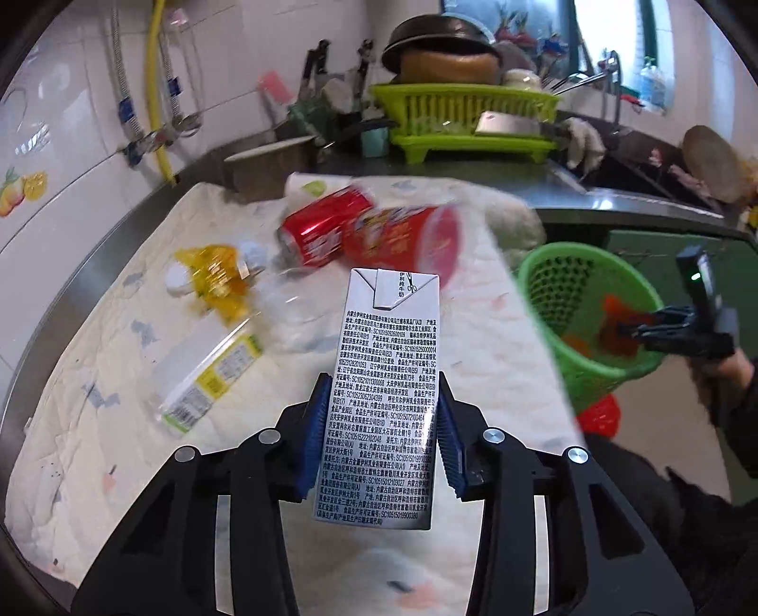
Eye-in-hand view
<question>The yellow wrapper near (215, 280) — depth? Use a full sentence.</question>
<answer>The yellow wrapper near (215, 280) sits 23 cm from the camera.</answer>
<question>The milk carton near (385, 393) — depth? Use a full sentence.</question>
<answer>The milk carton near (385, 393) sits 10 cm from the camera.</answer>
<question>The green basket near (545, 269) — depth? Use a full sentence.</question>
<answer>The green basket near (545, 269) sits 44 cm from the camera.</answer>
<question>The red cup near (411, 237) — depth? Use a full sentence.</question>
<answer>The red cup near (411, 237) sits 23 cm from the camera.</answer>
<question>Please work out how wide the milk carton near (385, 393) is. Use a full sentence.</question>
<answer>The milk carton near (385, 393) measures 4 cm across.</answer>
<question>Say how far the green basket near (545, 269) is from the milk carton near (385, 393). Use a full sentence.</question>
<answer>The green basket near (545, 269) and the milk carton near (385, 393) sit about 45 cm from each other.</answer>
